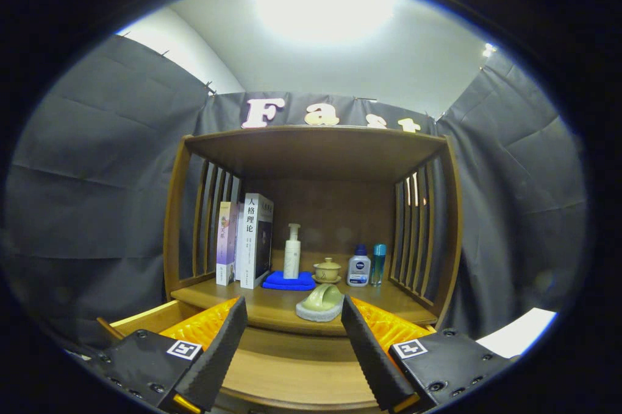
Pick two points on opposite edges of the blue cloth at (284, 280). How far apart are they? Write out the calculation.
Physical size ≈ 12.4 cm
Edges: (265, 280), (314, 281)
Size in the image = √((314 − 265)² + (281 − 280)²) = 49 px
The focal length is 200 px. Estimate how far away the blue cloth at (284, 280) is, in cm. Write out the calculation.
Depth = focal length × physical size ÷ size in the image = 200 × 12.4 ÷ 49 = 50.6 cm
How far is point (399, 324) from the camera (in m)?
0.092
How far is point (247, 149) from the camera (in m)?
0.419
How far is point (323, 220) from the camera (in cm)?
64.5
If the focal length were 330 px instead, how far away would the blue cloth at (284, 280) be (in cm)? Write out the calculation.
Depth = focal length × physical size ÷ size in the image = 330 × 12.4 ÷ 49 = 83.5 cm
